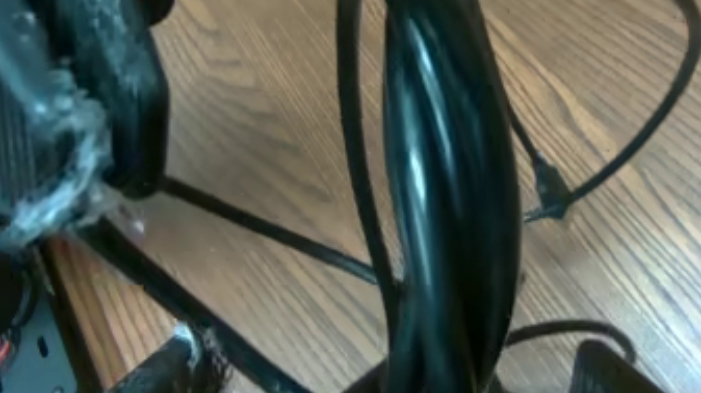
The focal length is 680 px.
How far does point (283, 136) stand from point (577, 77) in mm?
208

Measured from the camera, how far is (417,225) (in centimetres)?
7.8

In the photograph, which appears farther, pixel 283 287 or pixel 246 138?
pixel 246 138

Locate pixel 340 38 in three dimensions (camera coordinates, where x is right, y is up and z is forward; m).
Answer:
(-0.007, 0.114, 0.481)

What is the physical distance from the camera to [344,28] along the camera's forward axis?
0.48 m

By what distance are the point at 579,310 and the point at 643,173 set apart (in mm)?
88

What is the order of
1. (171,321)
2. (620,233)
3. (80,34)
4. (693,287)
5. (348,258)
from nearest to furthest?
(80,34) → (693,287) → (620,233) → (348,258) → (171,321)

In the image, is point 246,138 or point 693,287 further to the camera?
point 246,138

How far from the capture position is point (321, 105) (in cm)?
48.5

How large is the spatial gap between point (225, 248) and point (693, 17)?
344mm

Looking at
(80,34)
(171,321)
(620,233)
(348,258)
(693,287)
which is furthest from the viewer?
(171,321)

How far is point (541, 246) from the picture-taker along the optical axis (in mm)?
395

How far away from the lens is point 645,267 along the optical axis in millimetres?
369

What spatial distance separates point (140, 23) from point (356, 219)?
0.39 meters

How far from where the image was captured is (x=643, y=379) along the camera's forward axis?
0.261 ft

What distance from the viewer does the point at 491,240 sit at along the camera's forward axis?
0.258 feet

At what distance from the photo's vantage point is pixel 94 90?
0.213ft

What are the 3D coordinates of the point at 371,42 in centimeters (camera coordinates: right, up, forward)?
(1.6, 11.2, 48.5)

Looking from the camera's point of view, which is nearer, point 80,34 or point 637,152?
point 80,34

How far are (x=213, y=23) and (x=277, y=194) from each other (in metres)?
0.17

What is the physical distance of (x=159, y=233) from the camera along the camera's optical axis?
50.8 centimetres

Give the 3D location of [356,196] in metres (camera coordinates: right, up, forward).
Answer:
(0.005, 0.001, 0.436)

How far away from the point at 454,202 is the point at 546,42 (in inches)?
15.19
